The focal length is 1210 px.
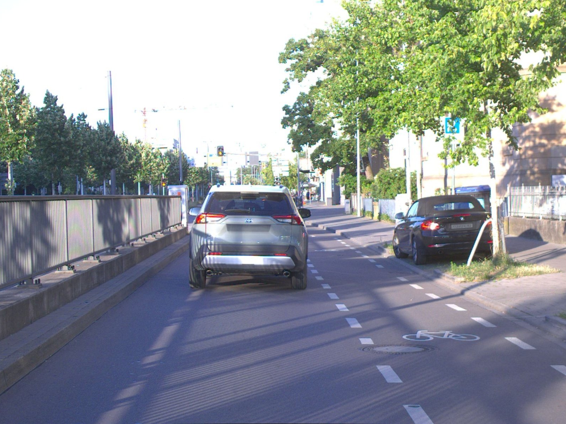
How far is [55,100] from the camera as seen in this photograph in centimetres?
5704

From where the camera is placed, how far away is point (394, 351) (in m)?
11.6

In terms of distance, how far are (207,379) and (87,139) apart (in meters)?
47.9

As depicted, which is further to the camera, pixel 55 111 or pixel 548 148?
pixel 55 111

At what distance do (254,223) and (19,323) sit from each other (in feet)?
22.3

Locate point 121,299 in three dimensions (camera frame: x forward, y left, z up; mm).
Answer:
(15642, 2091, -1120)

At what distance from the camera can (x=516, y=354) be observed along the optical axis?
11.3m

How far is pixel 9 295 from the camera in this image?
41.0 feet

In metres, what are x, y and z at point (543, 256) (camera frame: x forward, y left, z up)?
(24.53, -5.26, -0.89)

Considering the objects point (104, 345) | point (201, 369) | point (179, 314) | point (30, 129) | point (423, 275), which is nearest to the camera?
point (201, 369)

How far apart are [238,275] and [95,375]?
27.2ft

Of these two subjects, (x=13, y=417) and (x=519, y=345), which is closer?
(x=13, y=417)

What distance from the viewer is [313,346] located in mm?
12204

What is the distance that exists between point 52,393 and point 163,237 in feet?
62.2

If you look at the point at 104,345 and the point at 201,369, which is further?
the point at 104,345

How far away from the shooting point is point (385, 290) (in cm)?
1918

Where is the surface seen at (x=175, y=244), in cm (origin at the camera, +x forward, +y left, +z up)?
(2960, 263, -79)

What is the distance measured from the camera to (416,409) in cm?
857

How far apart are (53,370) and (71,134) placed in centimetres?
4738

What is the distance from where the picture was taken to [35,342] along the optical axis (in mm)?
10924

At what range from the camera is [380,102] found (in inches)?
1216

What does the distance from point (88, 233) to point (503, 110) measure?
9060mm

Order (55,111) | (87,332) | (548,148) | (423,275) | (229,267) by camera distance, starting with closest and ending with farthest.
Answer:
(87,332), (229,267), (423,275), (548,148), (55,111)
